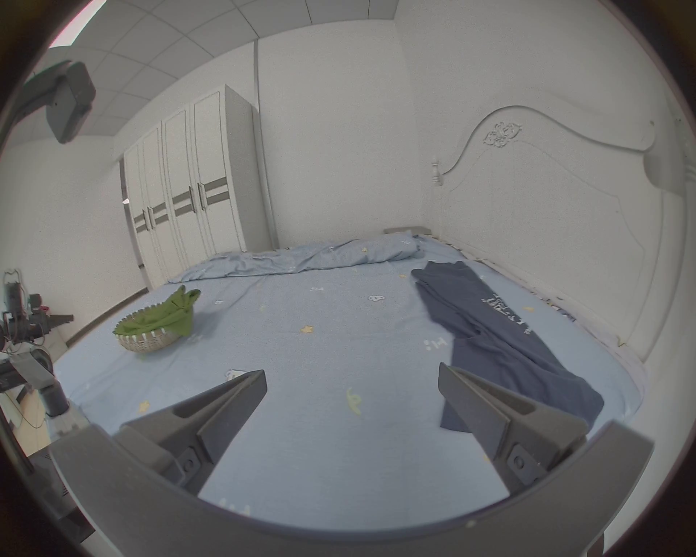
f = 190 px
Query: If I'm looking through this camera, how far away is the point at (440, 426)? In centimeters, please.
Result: about 20.4cm
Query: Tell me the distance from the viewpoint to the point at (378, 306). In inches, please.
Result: about 21.1in
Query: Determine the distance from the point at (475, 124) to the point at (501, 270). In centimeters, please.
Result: about 68.3cm
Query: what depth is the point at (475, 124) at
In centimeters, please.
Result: about 60.4cm
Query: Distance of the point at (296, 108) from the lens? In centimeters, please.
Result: about 142.4cm
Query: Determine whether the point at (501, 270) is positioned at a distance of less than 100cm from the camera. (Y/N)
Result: Y
